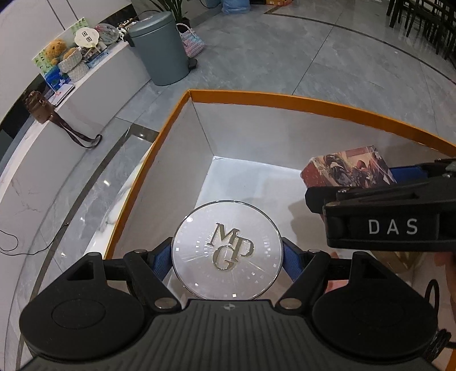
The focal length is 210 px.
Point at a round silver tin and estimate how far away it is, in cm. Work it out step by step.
Position in the image: (227, 254)
Endpoints: (171, 248), (283, 252)
Span in pixels = sqrt((283 - 171)**2 + (252 - 248)**2) = 112 px
True span ~ 6.7 cm
Distance from the camera = focal length * true span / span in pixels = 210 * 6.7 / 112 = 12.6 cm
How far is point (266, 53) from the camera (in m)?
1.057
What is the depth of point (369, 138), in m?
0.167
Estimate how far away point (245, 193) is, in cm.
24.5
